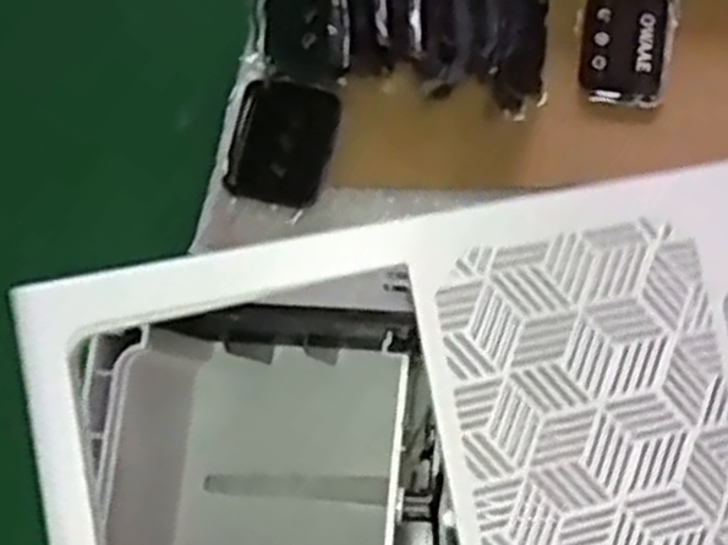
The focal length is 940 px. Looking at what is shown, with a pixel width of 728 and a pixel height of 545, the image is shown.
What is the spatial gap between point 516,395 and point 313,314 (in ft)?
0.46

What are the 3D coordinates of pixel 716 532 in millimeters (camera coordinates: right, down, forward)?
(164, 121, 416)

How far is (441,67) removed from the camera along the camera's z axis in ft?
2.03

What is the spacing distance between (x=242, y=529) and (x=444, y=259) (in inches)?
11.85

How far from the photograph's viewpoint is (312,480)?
2.124 ft

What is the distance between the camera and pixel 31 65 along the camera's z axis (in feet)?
2.74

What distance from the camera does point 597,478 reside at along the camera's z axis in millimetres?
419

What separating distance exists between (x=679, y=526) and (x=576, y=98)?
0.33 m

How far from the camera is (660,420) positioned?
41.9 centimetres

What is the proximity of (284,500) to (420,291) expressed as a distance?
270 millimetres

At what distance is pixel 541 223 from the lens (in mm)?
425

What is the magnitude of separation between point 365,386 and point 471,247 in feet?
0.89

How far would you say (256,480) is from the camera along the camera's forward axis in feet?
2.13

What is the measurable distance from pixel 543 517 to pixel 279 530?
0.872 ft

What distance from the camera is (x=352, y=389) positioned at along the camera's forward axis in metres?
0.68

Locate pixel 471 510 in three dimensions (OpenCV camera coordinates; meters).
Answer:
(0.050, 0.104, 0.418)

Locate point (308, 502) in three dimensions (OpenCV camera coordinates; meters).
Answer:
(-0.029, 0.149, 0.643)

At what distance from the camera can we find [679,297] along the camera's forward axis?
424 millimetres
